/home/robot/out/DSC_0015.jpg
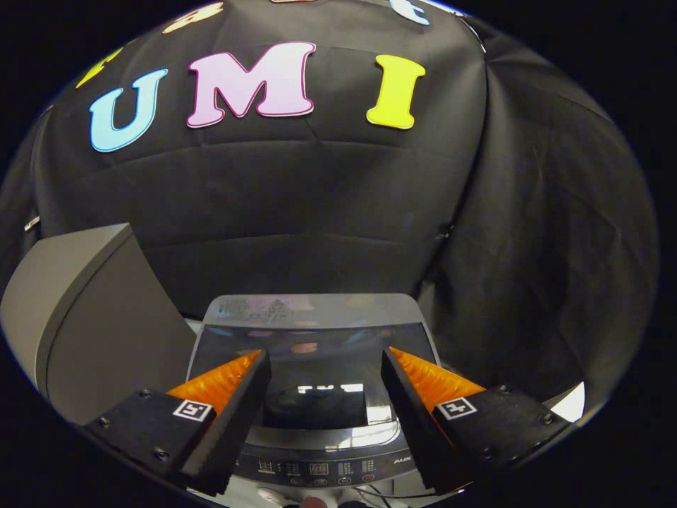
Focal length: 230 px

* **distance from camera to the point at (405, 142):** 23.8 inches
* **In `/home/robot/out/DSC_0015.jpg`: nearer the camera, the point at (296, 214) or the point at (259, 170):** the point at (259, 170)
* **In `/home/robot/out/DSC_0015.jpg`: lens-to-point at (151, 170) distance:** 19.1 inches
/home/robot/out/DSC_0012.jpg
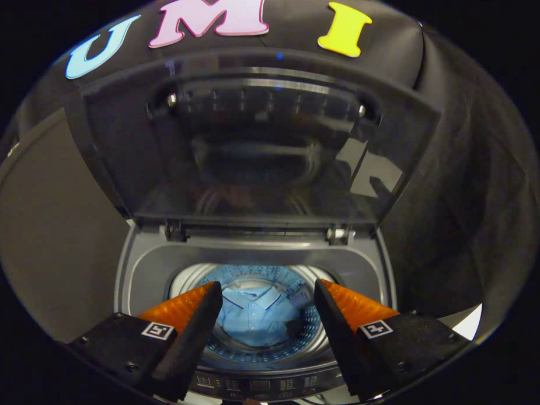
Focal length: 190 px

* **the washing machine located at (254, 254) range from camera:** 10.0 inches
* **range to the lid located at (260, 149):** 6.9 inches
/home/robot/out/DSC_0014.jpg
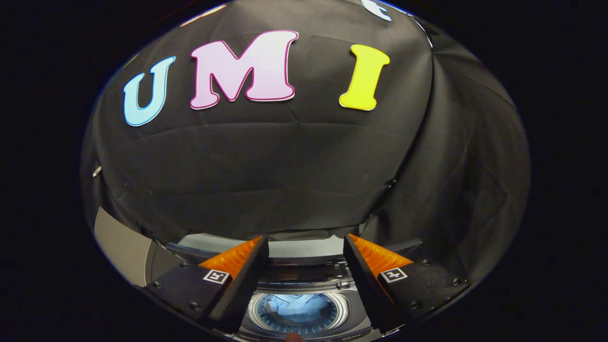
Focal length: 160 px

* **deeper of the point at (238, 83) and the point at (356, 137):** the point at (356, 137)
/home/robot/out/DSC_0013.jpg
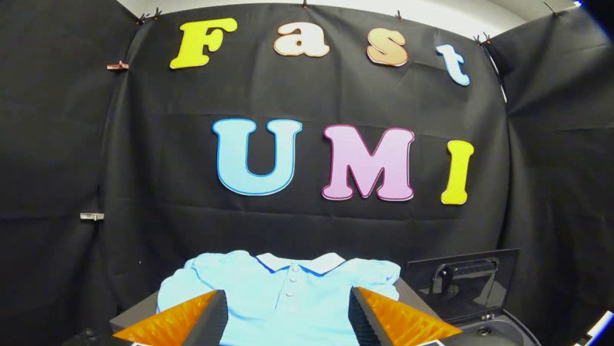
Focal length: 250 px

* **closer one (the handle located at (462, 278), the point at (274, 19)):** the handle located at (462, 278)
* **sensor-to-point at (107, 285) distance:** 30.0 inches
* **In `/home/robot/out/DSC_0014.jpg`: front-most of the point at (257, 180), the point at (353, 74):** the point at (353, 74)
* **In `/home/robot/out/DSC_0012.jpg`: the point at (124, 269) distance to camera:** 7.6 inches
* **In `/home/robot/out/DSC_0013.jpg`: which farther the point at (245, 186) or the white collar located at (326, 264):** the point at (245, 186)
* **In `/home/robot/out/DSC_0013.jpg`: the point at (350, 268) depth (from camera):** 15.2 inches
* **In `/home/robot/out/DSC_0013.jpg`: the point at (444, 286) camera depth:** 18.6 inches
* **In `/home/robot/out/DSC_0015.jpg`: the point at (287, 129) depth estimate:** 20.8 inches
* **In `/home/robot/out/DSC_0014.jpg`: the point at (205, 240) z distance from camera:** 36.5 inches
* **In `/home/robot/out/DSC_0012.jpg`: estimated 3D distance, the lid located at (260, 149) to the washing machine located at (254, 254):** 6.3 inches
